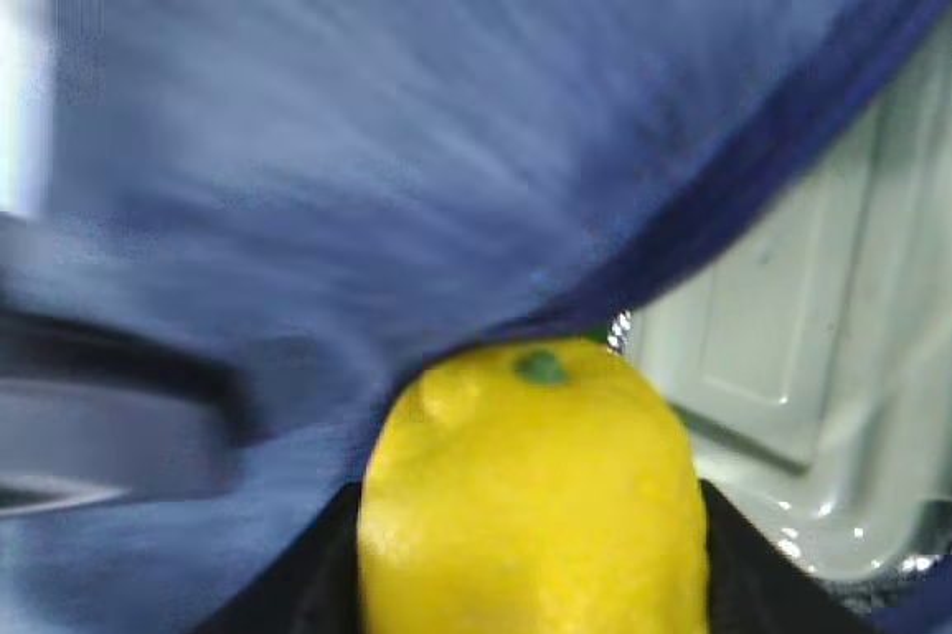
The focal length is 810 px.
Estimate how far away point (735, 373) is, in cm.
28.6
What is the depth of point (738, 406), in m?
0.29
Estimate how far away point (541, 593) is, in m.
0.09
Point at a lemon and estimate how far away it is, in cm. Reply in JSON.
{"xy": [533, 568], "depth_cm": 9.4}
